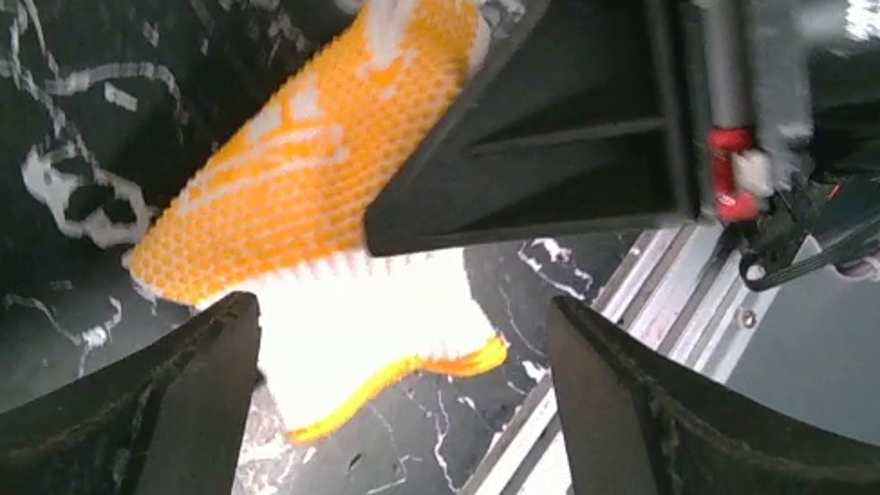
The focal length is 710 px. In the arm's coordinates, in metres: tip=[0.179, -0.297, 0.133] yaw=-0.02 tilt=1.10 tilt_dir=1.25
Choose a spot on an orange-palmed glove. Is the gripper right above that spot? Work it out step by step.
Orange-palmed glove: pixel (268, 219)
Spot straight below the gripper: (293, 313)
Offset right in the picture ~ -0.010 m
Offset up in the picture ~ 0.025 m
Picture right, in the arm's axes = (cos(yaw), sin(yaw)) = (cos(-0.02), sin(-0.02)) = (1.000, -0.020)
Picture up, in the arm's axes = (-sin(yaw), cos(yaw)) = (0.020, 1.000)
Move = offset right * picture right + offset up * picture up = -0.010 * (1.000, -0.020) + 0.025 * (0.020, 1.000) = (-0.009, 0.025) m
New position = tip + move = (0.179, -0.297) + (-0.009, 0.025) = (0.170, -0.272) m
Distance to move = sqrt((-0.009)**2 + 0.025**2) = 0.027 m
Lined up (within 0.02 m)? 0.027 >= 0.02, so no
